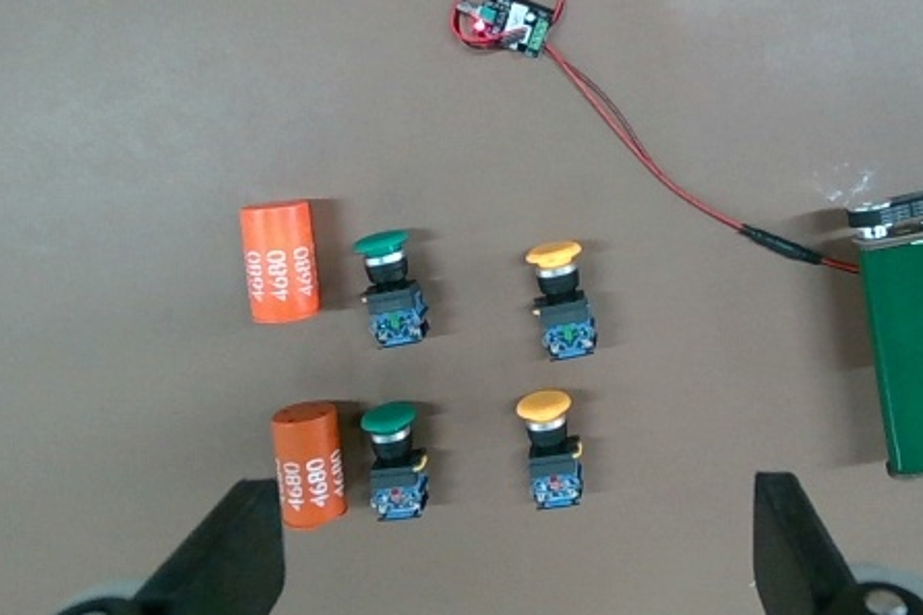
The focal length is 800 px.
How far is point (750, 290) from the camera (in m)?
0.57
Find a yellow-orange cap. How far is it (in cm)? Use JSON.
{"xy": [551, 255], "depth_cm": 55.1}
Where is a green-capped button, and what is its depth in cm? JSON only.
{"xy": [390, 419], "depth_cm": 57.5}
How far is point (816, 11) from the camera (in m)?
0.55
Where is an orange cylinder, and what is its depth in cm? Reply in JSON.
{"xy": [307, 440], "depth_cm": 56.2}
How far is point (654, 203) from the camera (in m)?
0.57
